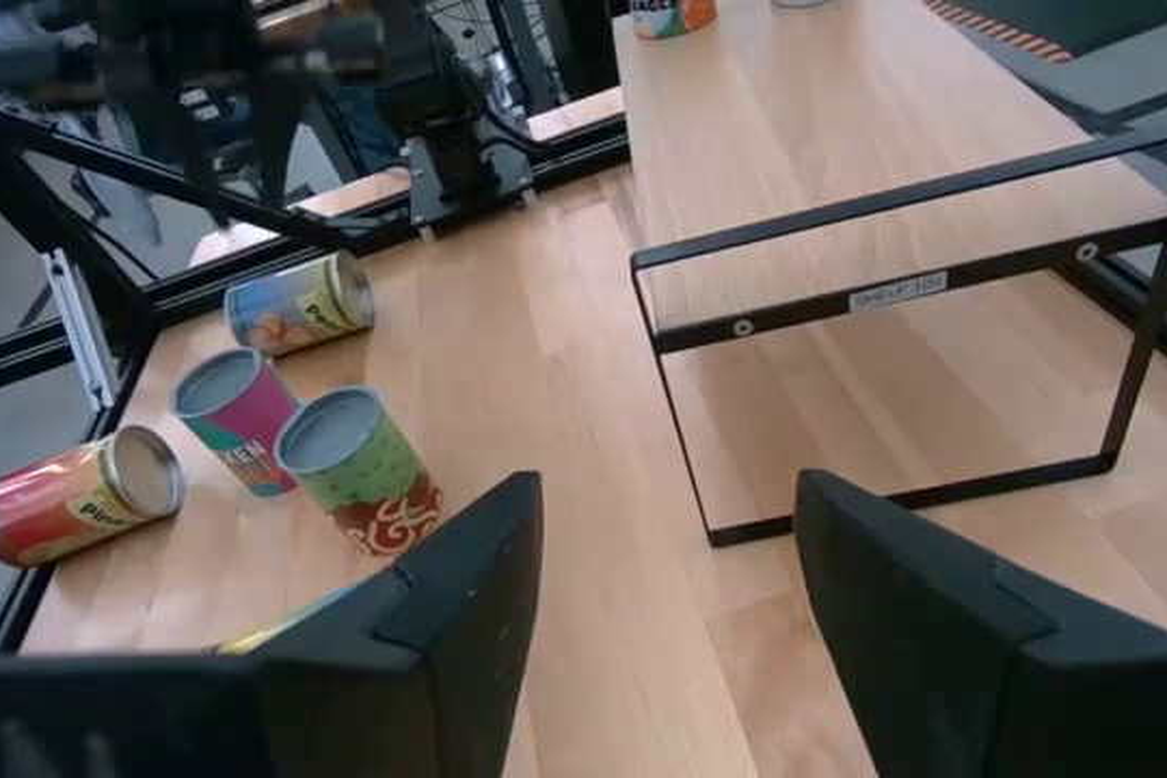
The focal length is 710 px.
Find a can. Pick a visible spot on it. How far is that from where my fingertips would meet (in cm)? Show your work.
Where the fingertips would meet: pixel (681, 505), depth ≈ 10.9 cm
Can: pixel (89, 493), depth ≈ 45.7 cm
Ahead = object depth - fingertip depth = 45.7 - 10.9 = 34.8 cm
Right of the fingertips ≈ -35.3 cm
Down from the fingertips ≈ 5.3 cm
Total distance = √(ahead² + right² + down²) = √(34.8² + (-35.3)² + 5.3²) = 49.9 cm
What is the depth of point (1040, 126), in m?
0.304
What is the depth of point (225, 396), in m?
0.454
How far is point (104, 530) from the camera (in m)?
0.474
